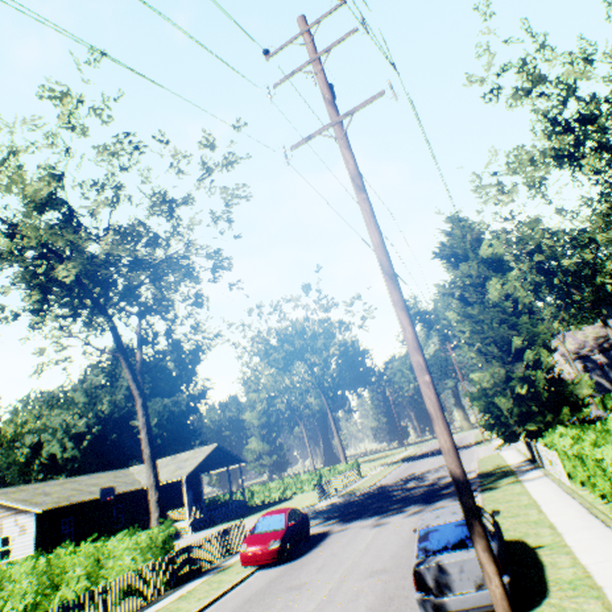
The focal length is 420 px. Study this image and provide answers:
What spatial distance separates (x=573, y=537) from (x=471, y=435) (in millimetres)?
70197

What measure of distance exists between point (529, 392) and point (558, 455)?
6437 millimetres

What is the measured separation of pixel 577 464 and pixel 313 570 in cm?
988

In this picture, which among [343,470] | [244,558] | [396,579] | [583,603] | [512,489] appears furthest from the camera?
[343,470]

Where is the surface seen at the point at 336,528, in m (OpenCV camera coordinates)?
(1.55, 10.91, 22.28)

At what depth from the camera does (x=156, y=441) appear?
192 ft

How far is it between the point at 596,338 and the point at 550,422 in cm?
4948

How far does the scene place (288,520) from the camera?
19447 mm

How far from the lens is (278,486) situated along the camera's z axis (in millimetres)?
50333

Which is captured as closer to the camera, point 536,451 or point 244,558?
point 244,558

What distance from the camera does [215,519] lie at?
39914mm

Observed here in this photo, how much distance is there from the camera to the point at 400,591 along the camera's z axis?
37.1 ft

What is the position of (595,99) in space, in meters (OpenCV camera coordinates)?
(14.82, -10.61, 20.52)

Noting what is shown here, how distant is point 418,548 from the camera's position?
9411 mm

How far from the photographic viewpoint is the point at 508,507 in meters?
16.6

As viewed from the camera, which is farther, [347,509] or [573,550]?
[347,509]

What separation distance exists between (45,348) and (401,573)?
1048 inches

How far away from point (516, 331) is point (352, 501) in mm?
15846

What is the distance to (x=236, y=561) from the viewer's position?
20131 millimetres

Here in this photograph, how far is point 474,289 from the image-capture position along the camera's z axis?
2788 centimetres

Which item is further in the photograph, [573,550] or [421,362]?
[573,550]

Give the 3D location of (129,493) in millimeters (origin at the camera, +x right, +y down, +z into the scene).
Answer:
(-15391, 16153, 38904)

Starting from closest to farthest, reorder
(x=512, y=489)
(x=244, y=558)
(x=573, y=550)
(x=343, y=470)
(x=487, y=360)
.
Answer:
(x=573, y=550)
(x=244, y=558)
(x=512, y=489)
(x=487, y=360)
(x=343, y=470)
